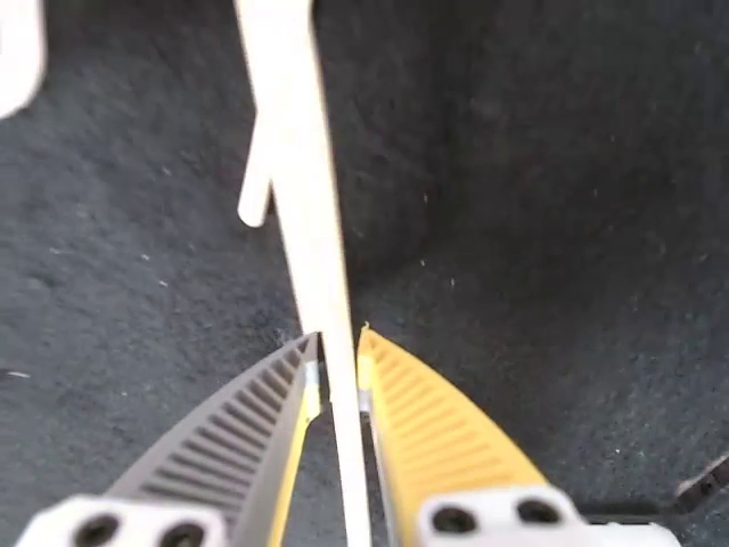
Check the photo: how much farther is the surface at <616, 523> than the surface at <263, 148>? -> About 0.055 m
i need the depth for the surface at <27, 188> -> About 0.124 m
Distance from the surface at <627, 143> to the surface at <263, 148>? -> About 0.083 m
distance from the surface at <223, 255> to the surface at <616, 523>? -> About 0.155 m
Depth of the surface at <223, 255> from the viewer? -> About 0.131 m
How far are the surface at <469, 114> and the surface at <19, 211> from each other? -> About 0.109 m
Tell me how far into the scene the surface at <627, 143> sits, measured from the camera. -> About 0.118 m
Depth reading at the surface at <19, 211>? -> About 0.126 m
